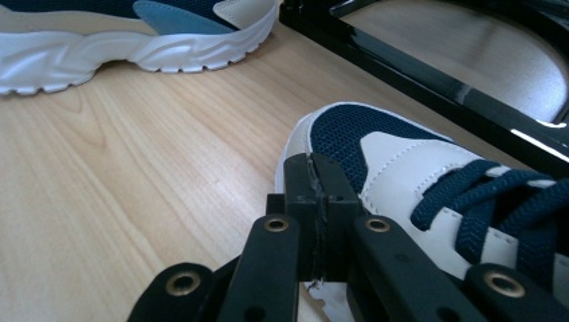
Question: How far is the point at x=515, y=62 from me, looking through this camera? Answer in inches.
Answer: It's about 9.7 inches away.

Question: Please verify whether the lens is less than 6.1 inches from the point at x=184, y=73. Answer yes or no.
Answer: no

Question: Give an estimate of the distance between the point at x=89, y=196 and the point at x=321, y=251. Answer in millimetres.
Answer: Straight line: 133 millimetres.

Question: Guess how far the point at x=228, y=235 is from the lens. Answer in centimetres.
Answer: The camera is 14.2 centimetres from the point at x=228, y=235.

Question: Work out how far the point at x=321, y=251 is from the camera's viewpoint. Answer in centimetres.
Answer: Its depth is about 7.9 centimetres.

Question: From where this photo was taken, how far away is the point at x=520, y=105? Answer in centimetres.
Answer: Looks like 21.3 centimetres.

